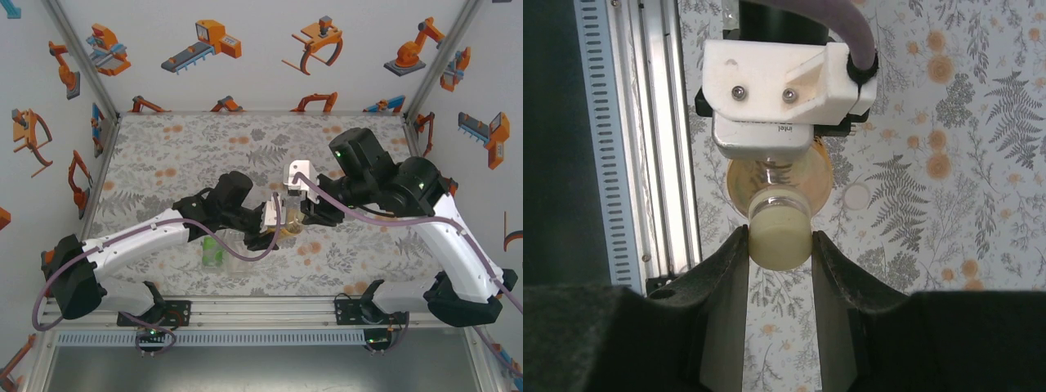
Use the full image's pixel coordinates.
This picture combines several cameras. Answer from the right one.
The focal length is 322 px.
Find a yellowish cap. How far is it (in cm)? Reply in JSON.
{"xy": [778, 237], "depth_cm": 13.5}
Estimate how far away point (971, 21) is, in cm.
48.4
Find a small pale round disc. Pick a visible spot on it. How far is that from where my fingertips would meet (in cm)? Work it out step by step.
Where the fingertips would meet: pixel (782, 236), depth ≈ 14.9 cm
Small pale round disc: pixel (856, 195), depth ≈ 48.9 cm
Forward = object depth - fingertip depth = 48.9 - 14.9 = 34.0 cm
Right of the fingertips ≈ 10.9 cm
Down from the fingertips ≈ -1.8 cm
Straight-line distance = sqrt(forward^2 + right^2 + down^2) = sqrt(34.0^2 + 10.9^2 + (-1.8)^2) = 35.7 cm
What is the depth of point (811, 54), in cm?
12.9
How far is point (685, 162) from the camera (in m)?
0.46
